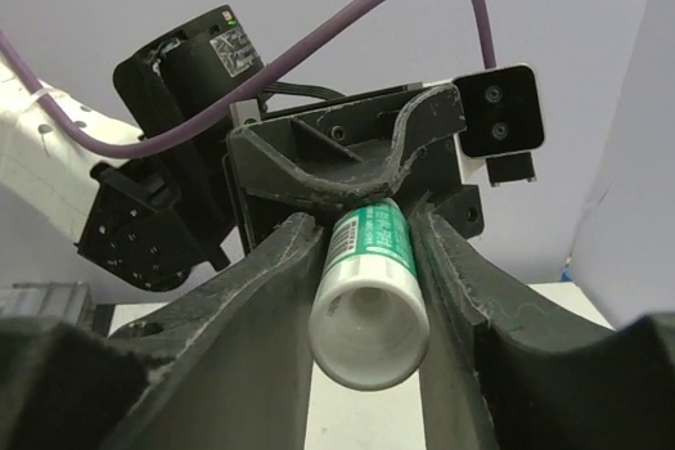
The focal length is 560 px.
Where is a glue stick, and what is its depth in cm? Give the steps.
Position in the image: (369, 318)
Endpoints: (312, 311), (418, 287)
Apparent size = √((418 − 312)² + (311 − 287)²) = 109 px
True size ≈ 1.9 cm
Depth = focal length × true size ÷ apparent size = 560 × 1.9 ÷ 109 = 9.8 cm
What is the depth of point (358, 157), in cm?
17.4
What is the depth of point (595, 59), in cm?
79.1
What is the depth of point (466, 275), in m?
0.097
